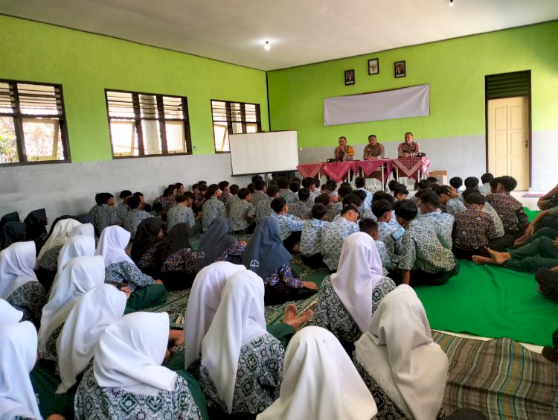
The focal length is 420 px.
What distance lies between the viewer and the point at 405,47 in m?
9.27

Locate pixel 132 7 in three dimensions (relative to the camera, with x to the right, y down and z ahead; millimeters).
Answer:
(-2102, -2890, 5965)

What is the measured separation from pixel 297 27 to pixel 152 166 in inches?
145

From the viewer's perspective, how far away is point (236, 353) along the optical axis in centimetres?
162

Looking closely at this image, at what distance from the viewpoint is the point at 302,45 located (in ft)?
28.2

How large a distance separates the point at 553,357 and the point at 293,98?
9.44 metres

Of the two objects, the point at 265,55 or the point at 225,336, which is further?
the point at 265,55

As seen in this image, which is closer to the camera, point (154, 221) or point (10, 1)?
point (154, 221)

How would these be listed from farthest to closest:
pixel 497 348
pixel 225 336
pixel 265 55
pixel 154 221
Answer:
1. pixel 265 55
2. pixel 154 221
3. pixel 497 348
4. pixel 225 336

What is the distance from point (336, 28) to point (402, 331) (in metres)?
7.28

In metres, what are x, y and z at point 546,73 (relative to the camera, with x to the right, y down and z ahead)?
(5.19, -2.65, 8.09)

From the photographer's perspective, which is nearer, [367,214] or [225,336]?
[225,336]

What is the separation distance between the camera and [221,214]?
6012mm

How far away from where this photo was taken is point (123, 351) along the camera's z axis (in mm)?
1358

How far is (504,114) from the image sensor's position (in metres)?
8.75

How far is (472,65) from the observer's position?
8.70m

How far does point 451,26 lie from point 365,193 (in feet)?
16.0

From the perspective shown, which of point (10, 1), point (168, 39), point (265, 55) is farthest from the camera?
point (265, 55)

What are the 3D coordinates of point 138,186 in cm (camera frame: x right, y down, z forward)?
(-257, -43, 763)

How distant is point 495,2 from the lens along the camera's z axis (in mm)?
6699

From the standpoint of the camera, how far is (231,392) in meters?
1.64

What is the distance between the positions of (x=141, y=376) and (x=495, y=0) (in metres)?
7.56

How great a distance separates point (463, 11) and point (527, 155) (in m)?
3.33
